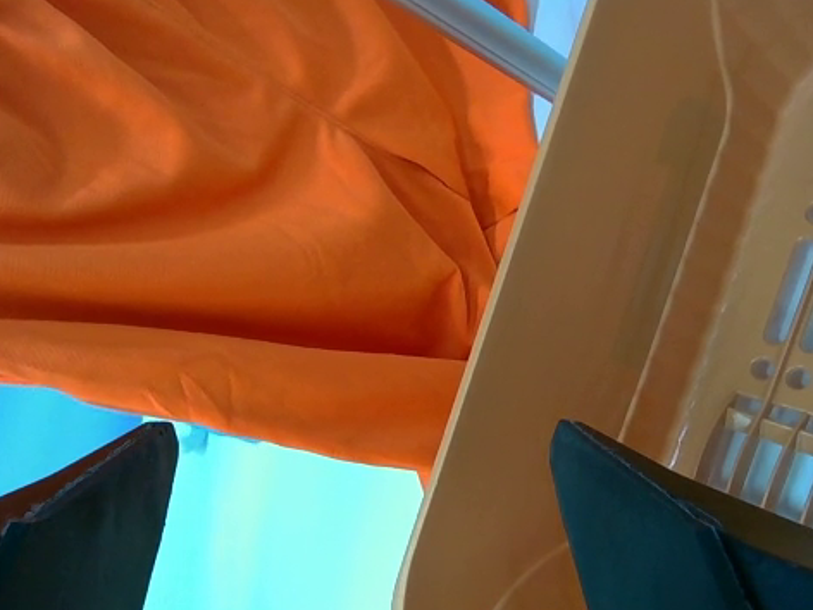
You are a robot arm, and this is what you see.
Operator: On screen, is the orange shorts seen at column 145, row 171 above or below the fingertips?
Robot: In the picture, the orange shorts seen at column 145, row 171 is above the fingertips.
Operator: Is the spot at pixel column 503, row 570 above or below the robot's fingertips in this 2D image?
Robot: In the 2D image, the spot at pixel column 503, row 570 is below the robot's fingertips.
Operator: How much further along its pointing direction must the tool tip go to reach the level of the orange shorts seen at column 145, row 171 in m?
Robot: Close to 0.184 m.
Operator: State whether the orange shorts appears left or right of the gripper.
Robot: Looks like left.
